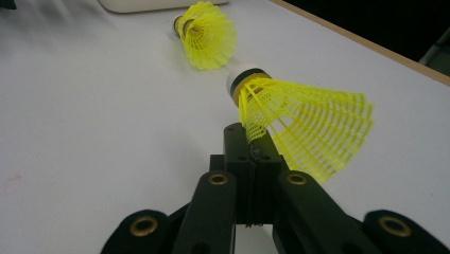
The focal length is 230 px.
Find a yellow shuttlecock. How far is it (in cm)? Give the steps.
Position in the image: (205, 30)
Edges: (184, 47), (232, 23)
Size in the image = sqrt((232 - 184)^2 + (47 - 23)^2) = 54 px
Physical size: about 6.4 cm
Depth = focal length * physical size / size in the image = 230 * 6.4 / 54 = 27.3 cm
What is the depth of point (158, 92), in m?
0.237
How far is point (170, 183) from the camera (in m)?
0.167
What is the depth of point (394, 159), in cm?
21.1
